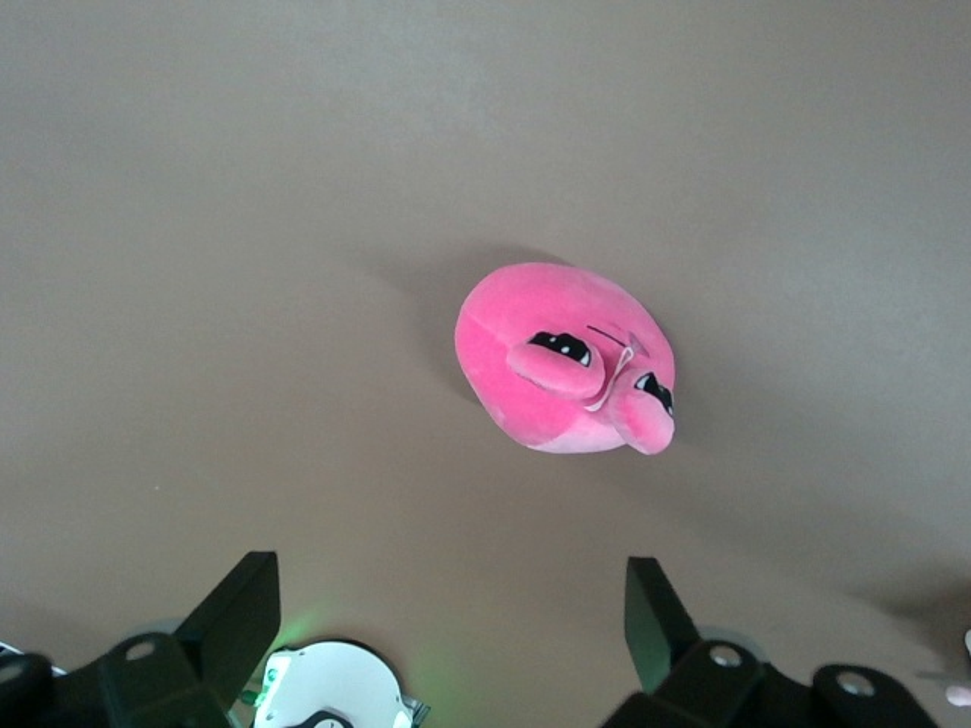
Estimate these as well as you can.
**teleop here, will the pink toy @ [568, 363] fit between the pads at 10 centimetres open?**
no

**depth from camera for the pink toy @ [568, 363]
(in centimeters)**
37.2 centimetres

